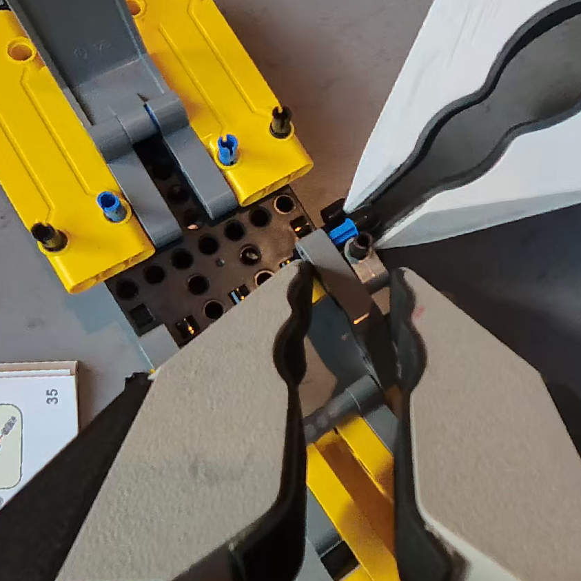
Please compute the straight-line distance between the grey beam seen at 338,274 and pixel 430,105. Approx. 4.8 cm
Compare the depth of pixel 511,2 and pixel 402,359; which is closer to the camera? Pixel 402,359
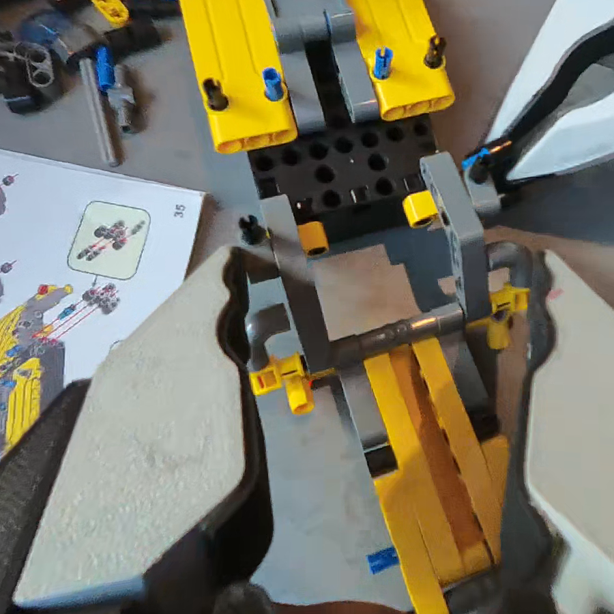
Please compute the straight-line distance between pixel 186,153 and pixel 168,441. Approx. 13.2 cm
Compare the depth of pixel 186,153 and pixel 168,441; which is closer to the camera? Pixel 168,441
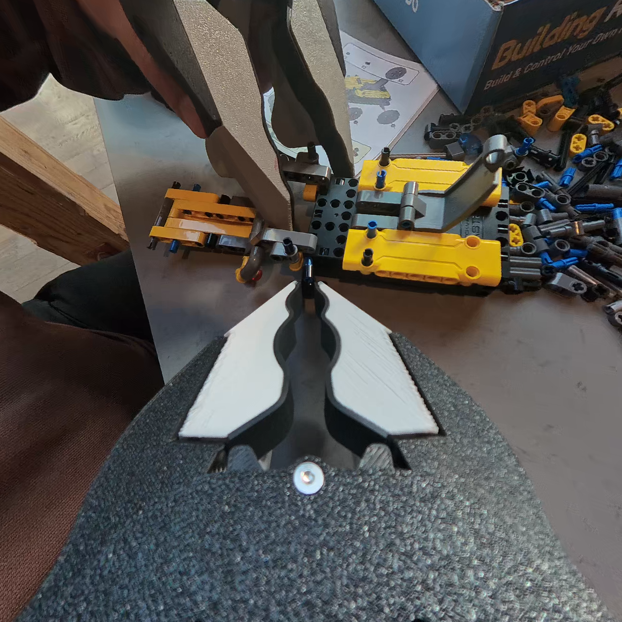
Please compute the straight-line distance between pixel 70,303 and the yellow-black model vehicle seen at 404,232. Approx. 39.4 cm
